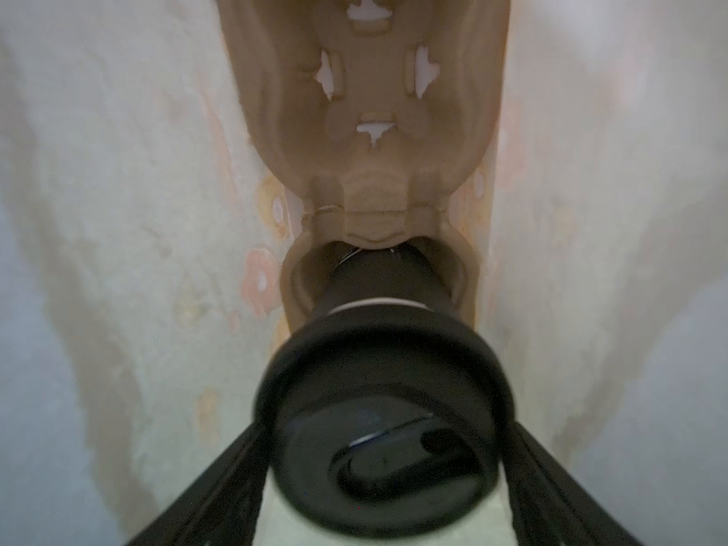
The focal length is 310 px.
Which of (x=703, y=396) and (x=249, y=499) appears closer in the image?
(x=249, y=499)

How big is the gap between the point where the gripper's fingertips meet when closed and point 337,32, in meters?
0.153

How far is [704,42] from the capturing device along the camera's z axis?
143mm

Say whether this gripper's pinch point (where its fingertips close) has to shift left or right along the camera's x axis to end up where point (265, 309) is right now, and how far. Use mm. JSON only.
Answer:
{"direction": "left", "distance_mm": 74}

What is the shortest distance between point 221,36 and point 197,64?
1.8cm

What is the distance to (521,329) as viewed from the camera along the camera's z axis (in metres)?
0.217

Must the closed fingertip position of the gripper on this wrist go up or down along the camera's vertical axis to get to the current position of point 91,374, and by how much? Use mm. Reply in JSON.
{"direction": "down", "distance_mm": 24}

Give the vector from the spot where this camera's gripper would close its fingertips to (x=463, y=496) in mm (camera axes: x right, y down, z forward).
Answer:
(23, 13, -6)

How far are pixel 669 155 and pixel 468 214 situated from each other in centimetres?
12.3

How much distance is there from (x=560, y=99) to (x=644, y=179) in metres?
0.076

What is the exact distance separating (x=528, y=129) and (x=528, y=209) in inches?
1.74

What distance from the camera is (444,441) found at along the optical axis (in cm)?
8.2

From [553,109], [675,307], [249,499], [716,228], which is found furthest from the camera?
[675,307]

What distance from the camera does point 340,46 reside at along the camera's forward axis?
0.445 feet

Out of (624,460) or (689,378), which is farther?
(624,460)

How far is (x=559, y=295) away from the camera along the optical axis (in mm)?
207

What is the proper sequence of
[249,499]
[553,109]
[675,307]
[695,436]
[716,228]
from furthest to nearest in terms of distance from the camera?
[695,436] → [675,307] → [716,228] → [553,109] → [249,499]

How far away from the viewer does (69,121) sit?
0.174 metres

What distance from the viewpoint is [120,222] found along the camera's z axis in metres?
0.198

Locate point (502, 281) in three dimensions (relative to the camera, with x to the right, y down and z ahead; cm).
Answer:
(9.6, 0.6, 20.5)

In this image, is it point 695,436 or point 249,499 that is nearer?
point 249,499

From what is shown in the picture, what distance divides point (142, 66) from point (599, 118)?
0.245 meters

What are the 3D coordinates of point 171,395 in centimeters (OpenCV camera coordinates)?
(-15.1, 9.0, 25.7)

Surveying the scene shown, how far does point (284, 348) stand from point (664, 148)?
0.232 metres

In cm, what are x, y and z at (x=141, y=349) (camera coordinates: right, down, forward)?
(-16.2, 5.2, 24.0)

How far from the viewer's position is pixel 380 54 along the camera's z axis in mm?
138

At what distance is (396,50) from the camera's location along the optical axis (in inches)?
5.40
